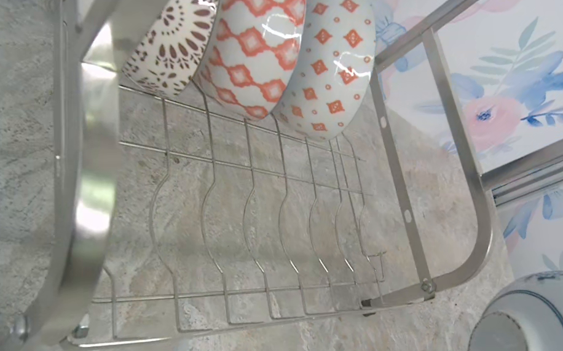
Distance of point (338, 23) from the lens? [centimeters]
28.7 centimeters.
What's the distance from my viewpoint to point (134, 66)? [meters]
0.236 meters.
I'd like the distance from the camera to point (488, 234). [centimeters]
33.0 centimeters.
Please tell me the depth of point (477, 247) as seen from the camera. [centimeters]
33.4 centimeters.
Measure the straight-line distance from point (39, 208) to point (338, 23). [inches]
8.6 inches.
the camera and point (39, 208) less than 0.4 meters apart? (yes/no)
Yes.
